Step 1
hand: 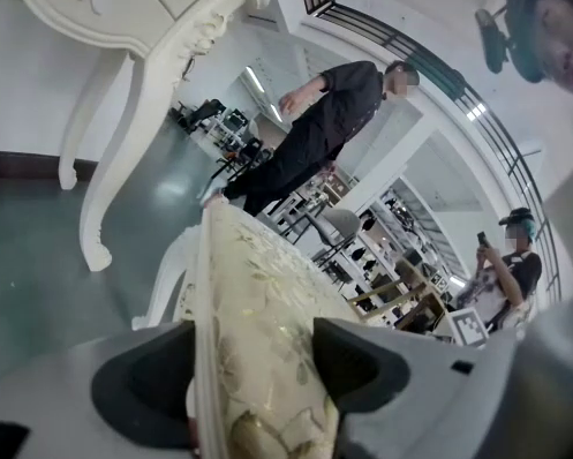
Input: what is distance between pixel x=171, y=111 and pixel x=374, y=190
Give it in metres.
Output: roughly 3.53 m
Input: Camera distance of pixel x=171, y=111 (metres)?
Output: roughly 2.40 m
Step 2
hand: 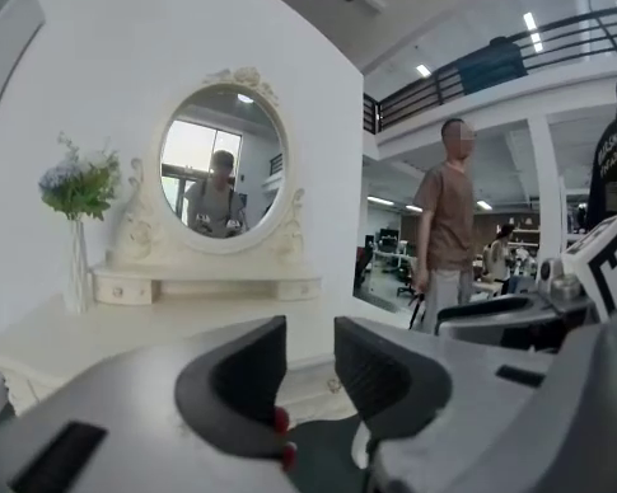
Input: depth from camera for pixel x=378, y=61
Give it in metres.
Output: roughly 2.71 m
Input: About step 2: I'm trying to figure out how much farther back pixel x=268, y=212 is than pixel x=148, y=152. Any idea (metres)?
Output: roughly 0.25 m
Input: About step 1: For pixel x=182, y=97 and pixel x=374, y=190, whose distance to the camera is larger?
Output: pixel x=182, y=97
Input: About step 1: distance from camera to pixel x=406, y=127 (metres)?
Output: roughly 2.28 m
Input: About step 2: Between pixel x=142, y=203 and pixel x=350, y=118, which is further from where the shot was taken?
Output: pixel x=350, y=118
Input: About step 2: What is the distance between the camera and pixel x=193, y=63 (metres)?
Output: roughly 0.44 m
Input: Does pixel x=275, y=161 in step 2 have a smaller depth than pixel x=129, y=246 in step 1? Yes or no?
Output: no
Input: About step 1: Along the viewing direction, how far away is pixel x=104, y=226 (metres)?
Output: roughly 0.42 m
